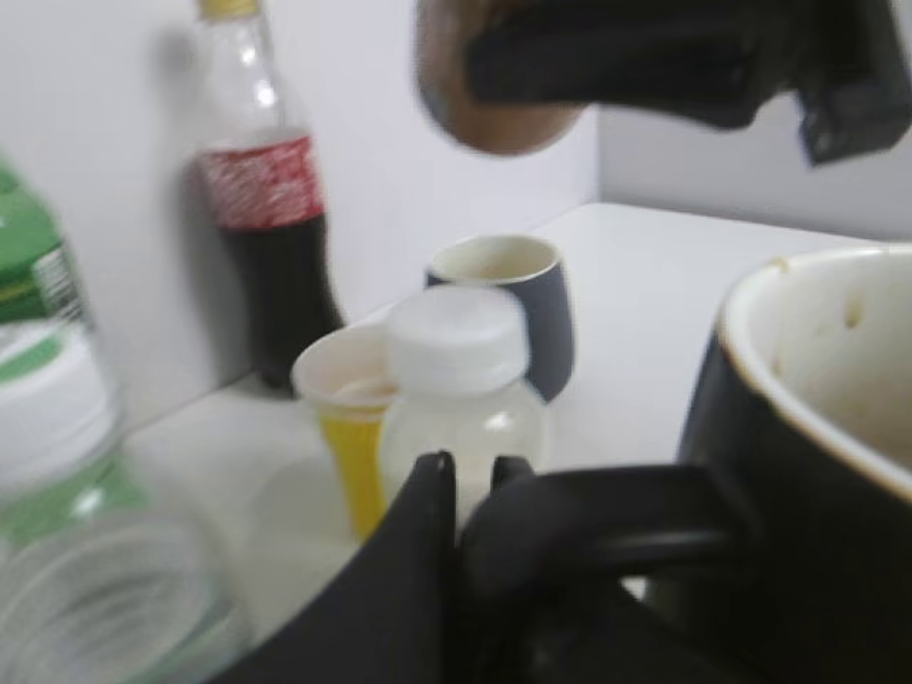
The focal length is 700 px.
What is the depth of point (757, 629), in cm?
7.7
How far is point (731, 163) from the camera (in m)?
0.672
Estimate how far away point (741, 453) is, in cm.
7.8
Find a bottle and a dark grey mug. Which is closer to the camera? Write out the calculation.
Bottle: pixel (258, 156), depth ≈ 36.8 cm
Dark grey mug: pixel (527, 255), depth ≈ 41.8 cm
Comparison: 36.8 < 41.8
Closer to the camera: bottle
